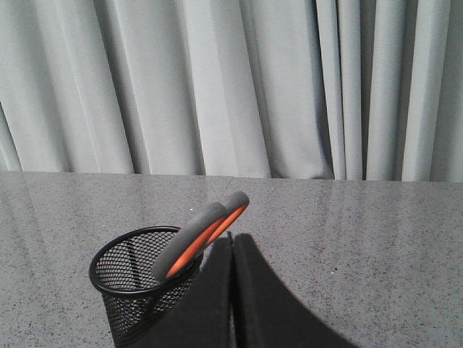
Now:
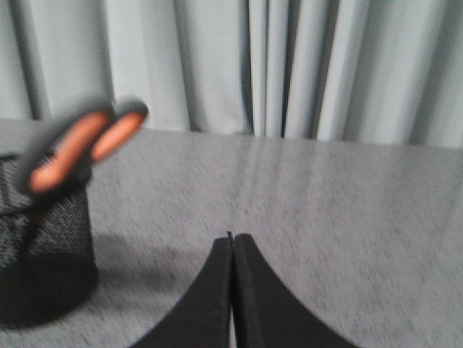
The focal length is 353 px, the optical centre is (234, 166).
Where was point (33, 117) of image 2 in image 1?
[135, 171]
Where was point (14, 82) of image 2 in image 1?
[119, 142]
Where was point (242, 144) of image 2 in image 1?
[323, 189]
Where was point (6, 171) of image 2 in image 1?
[133, 244]
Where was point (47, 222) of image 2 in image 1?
[172, 296]
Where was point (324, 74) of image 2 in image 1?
[404, 114]
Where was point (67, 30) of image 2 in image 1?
[162, 96]
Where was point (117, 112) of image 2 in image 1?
[229, 210]
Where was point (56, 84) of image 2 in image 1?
[153, 142]
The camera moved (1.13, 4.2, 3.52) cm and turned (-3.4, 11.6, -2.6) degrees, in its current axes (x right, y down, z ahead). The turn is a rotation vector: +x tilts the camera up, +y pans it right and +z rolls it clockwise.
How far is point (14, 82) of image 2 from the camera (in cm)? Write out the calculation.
Same point in image 1: (119, 142)
Lens distortion: small
Without the rotation = (119, 142) rotated by (3.4, -11.6, 2.6) degrees = (34, 110)
Parallax in y = 110 - 82 = 28 px
Pixels from centre = 110 - 166 = -56 px
Depth = (focal length * move down - pixels from centre * move ahead) / parallax = (353 * 4.2 - (-56) * 3.52) / 28 = (1482.6 - (-197.12)) / 28 = 1679.72 / 28 = 60.0 cm
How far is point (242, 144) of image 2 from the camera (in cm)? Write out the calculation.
Same point in image 1: (323, 189)
Lens distortion: small
Without the rotation = (323, 189) rotated by (3.4, -11.6, 2.6) degrees = (249, 170)
Parallax in y = 170 - 144 = 26 px
Pixels from centre = 170 - 166 = 4 px
Depth = (focal length * move down - pixels from centre * move ahead) / parallax = (353 * 4.2 - 4 * 3.52) / 26 = (1482.6 - 14.08) / 26 = 1468.52 / 26 = 56.5 cm
